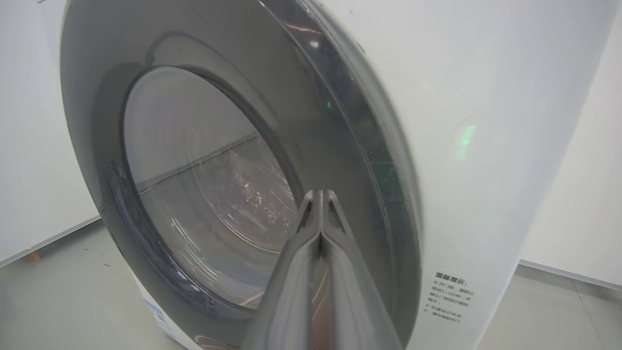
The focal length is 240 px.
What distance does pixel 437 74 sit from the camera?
11.6cm

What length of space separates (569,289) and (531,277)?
0.327 ft

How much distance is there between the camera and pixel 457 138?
0.403 feet

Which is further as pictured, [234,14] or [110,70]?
[110,70]

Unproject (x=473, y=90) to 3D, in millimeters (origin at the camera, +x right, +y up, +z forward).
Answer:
(78, 40, 112)

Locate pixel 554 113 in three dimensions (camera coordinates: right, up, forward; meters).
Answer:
(0.108, 0.027, 0.101)

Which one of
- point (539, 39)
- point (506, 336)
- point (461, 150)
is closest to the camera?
point (539, 39)

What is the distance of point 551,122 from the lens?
0.336 feet

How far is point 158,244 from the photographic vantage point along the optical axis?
0.342 metres

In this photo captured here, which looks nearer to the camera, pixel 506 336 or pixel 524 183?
pixel 524 183

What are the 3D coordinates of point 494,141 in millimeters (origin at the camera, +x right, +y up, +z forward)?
(91, 16, 116)

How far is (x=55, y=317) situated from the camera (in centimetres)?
57.3

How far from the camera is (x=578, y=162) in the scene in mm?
535

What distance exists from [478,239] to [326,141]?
0.106 m

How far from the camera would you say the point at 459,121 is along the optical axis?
120mm

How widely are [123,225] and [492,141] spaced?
0.427 metres

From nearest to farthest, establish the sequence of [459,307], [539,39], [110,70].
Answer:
[539,39], [459,307], [110,70]

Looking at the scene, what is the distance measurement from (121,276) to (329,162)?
882mm

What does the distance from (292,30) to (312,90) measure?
0.029 m

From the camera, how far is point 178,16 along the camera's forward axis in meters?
0.153

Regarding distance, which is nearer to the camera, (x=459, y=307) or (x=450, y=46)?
(x=450, y=46)

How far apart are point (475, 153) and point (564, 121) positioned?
0.120ft

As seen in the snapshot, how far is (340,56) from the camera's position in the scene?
0.361 ft
